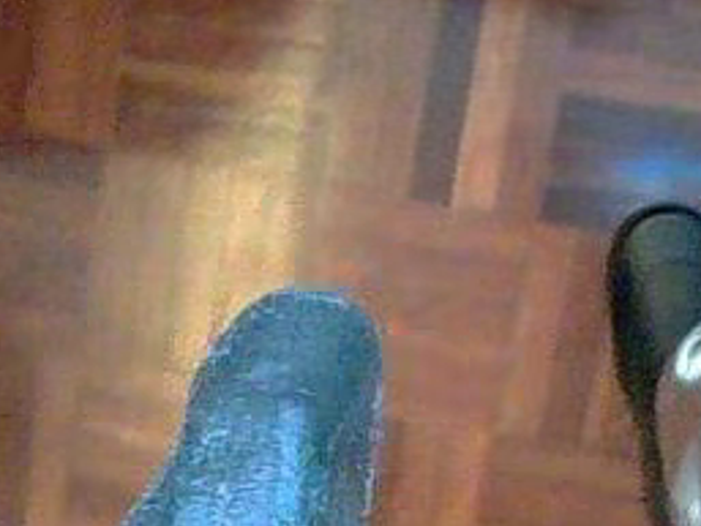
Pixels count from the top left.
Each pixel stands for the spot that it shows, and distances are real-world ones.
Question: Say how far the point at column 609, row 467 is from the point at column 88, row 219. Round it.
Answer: 14in

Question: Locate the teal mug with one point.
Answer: teal mug not visible

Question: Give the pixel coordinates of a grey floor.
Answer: not in frame

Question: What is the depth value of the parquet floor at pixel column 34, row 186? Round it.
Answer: 28in

